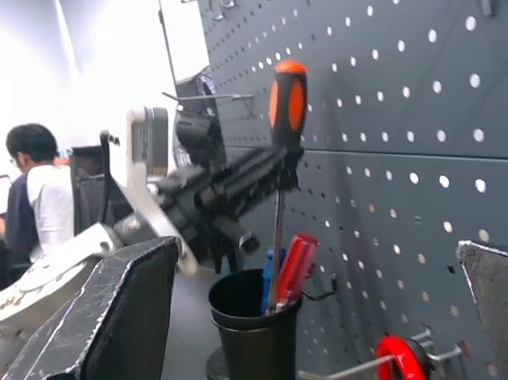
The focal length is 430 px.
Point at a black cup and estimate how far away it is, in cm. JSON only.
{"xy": [256, 356], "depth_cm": 36.4}
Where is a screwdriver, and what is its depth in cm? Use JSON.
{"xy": [286, 106], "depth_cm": 32.3}
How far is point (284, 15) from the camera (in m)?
0.363
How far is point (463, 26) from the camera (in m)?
0.200
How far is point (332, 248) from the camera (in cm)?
37.7
